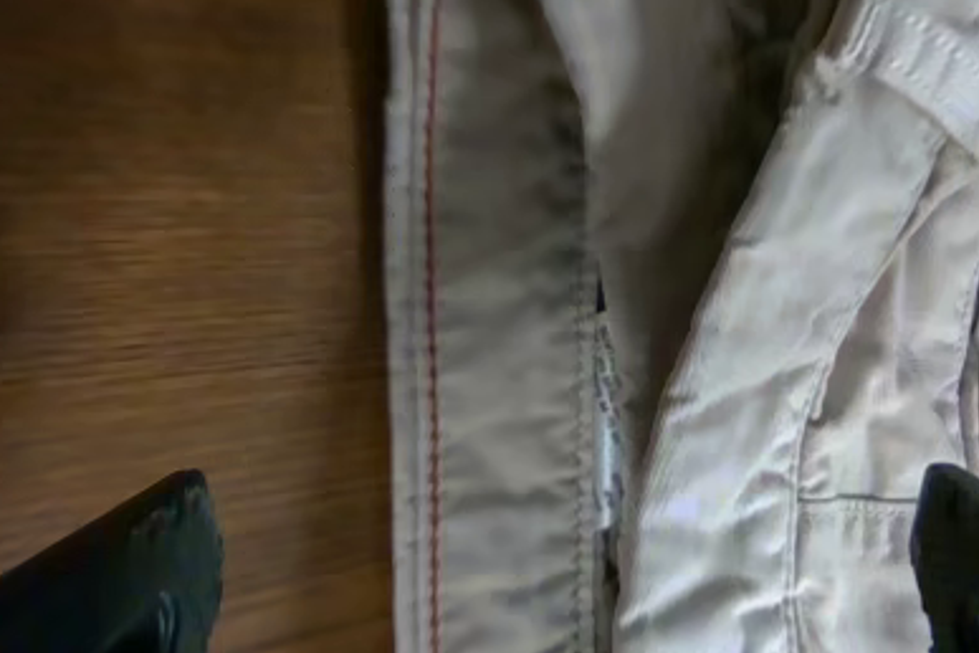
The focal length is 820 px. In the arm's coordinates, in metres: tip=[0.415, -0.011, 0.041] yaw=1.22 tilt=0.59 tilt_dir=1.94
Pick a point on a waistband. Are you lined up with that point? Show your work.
Waistband: pixel (522, 274)
Where the gripper would land: (423, 387)
Offset right in the picture ≈ 0.020 m
Offset up in the picture ≈ 0.019 m
Picture right, in the arm's axes = (cos(yaw), sin(yaw)) = (cos(1.22), sin(1.22)) = (0.344, 0.939)
Picture up, in the arm's axes = (-sin(yaw), cos(yaw)) = (-0.939, 0.344)
Move = offset right × picture right + offset up × picture up = 0.020 × (0.344, 0.939) + 0.019 × (-0.939, 0.344) = (-0.011, 0.025) m
Goal = tip + move = (0.415, -0.011) + (-0.011, 0.025) = (0.404, 0.014) m
Distance to move = √((-0.011)² + 0.025²) = 0.027 m
Lined up (within 0.02 m)? 0.027 ≥ 0.02, so no
